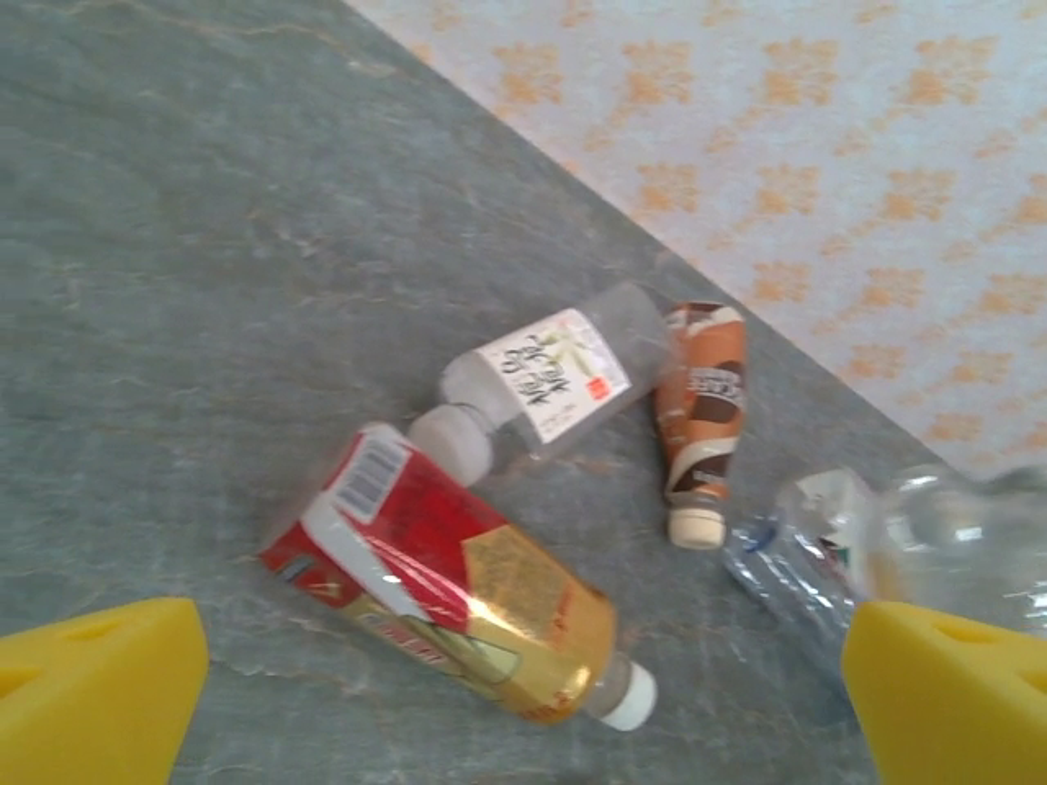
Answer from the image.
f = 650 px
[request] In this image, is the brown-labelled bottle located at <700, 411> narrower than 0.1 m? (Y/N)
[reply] Y.
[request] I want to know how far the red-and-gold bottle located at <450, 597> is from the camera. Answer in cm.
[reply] 23.6 cm.
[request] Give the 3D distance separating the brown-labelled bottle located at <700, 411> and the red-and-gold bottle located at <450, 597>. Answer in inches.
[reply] 9.2 in.
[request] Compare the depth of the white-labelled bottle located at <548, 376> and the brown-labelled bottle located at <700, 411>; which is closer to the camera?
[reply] The white-labelled bottle.
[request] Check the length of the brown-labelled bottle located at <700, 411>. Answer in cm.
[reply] 16.7 cm.
